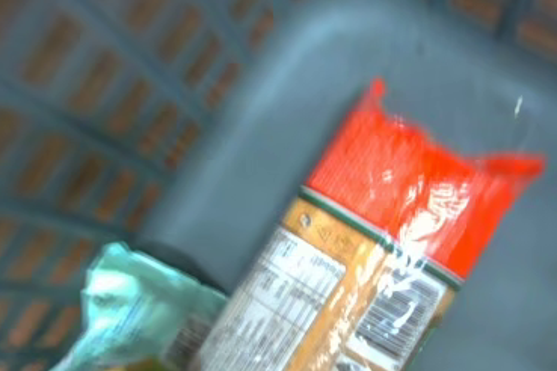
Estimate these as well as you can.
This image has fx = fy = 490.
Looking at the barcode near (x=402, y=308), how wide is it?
2.5 centimetres

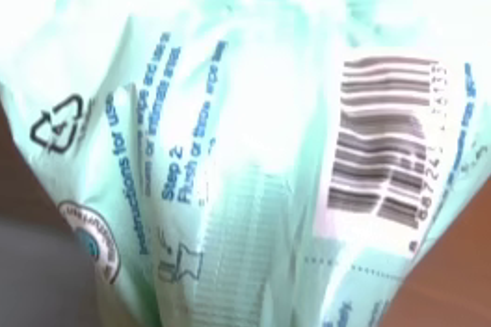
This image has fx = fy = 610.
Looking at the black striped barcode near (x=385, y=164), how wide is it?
1.1 centimetres

